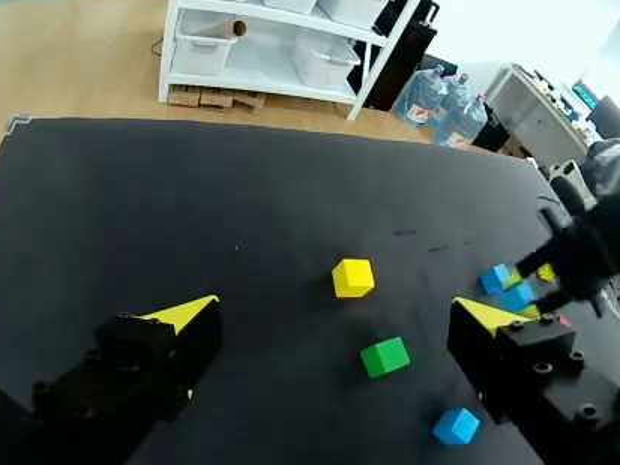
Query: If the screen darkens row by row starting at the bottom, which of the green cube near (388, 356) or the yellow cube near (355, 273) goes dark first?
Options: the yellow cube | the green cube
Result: the green cube
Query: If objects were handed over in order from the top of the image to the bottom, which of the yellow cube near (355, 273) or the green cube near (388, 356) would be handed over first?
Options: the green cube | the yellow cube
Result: the yellow cube
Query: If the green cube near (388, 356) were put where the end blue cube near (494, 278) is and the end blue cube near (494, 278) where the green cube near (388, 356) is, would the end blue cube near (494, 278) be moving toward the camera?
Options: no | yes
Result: yes
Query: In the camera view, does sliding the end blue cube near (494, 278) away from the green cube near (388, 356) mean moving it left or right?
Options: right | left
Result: right
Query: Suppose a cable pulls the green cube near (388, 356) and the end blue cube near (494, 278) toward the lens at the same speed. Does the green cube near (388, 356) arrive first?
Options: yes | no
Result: yes
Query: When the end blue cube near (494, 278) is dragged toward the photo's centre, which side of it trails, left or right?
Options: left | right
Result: right
